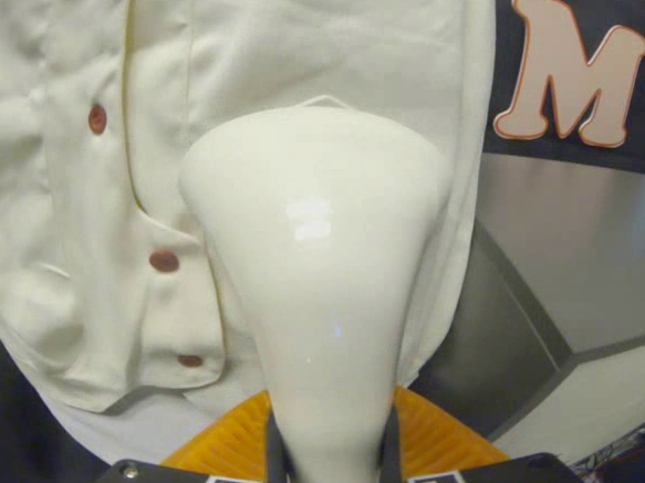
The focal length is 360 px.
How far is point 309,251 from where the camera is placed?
0.108m

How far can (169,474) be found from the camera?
0.065 m

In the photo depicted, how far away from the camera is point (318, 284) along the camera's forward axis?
10.6 cm

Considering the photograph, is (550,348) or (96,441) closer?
(550,348)

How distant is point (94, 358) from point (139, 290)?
100mm

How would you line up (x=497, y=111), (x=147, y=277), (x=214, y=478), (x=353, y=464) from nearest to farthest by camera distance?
(x=214, y=478) → (x=353, y=464) → (x=147, y=277) → (x=497, y=111)

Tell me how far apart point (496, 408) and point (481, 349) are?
0.155 ft

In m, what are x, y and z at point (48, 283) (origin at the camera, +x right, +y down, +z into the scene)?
(-0.173, 0.031, 0.172)

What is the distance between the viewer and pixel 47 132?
13.0 centimetres

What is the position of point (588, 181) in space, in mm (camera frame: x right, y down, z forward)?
(304, -77, 320)

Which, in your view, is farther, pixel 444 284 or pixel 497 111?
pixel 497 111

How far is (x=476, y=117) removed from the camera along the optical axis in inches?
6.57

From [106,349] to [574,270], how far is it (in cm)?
30.9

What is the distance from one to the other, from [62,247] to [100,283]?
0.108 feet

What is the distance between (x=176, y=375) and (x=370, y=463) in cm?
15.3

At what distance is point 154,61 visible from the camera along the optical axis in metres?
0.120

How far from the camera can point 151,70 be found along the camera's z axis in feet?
0.399

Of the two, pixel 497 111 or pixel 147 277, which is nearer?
pixel 147 277

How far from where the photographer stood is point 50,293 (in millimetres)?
174

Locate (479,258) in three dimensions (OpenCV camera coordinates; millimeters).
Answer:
(104, 13, 221)

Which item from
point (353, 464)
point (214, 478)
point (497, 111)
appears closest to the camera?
point (214, 478)

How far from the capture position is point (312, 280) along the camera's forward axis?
106 millimetres

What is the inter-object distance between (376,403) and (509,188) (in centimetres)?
26.0
